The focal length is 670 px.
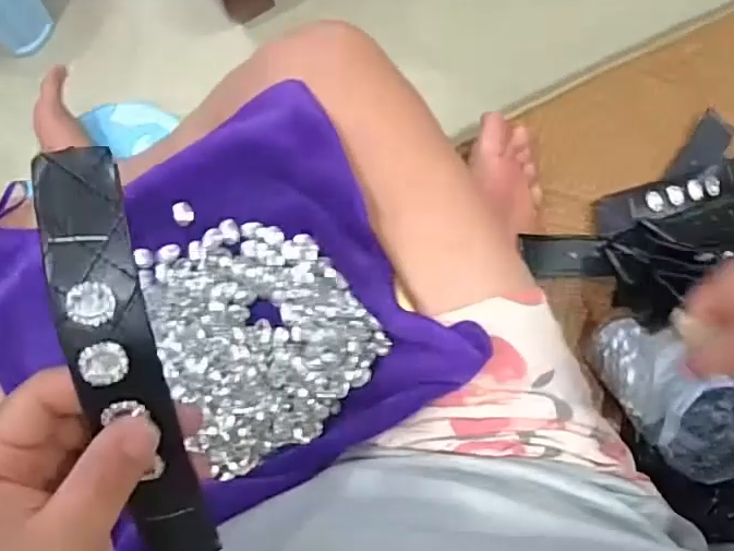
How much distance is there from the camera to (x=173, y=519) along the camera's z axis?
247 millimetres

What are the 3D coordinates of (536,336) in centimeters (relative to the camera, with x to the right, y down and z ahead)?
(10.1, 3.7, 39.4)

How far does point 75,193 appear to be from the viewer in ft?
0.715

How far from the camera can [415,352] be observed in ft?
1.198

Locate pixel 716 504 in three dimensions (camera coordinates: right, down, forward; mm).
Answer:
(271, 186, 461)

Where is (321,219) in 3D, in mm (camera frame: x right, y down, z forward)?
(-26, -32, 386)

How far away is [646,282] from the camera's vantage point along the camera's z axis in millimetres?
521

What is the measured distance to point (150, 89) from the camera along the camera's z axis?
106.0cm

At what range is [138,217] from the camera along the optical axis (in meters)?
0.382

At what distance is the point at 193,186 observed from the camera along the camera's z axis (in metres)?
0.382

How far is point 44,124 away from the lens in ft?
2.316

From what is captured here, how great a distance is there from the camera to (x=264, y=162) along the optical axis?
38.1 centimetres
